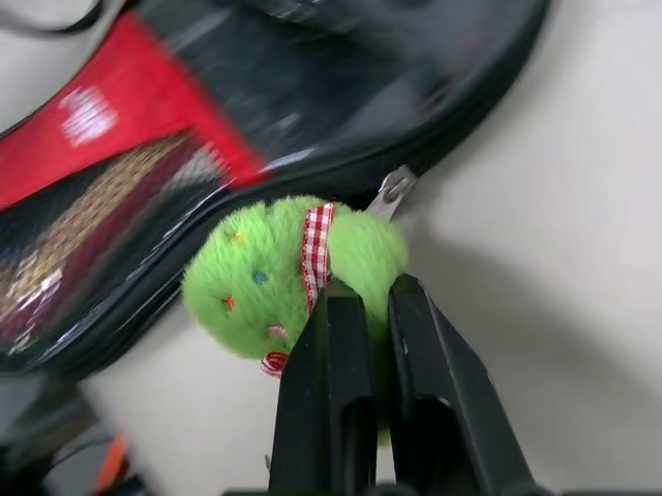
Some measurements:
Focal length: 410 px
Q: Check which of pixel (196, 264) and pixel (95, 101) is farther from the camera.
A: pixel (95, 101)
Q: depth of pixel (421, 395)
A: ~61 millimeters
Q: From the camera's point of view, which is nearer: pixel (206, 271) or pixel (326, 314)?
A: pixel (326, 314)
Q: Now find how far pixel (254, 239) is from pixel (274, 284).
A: ~12 millimeters
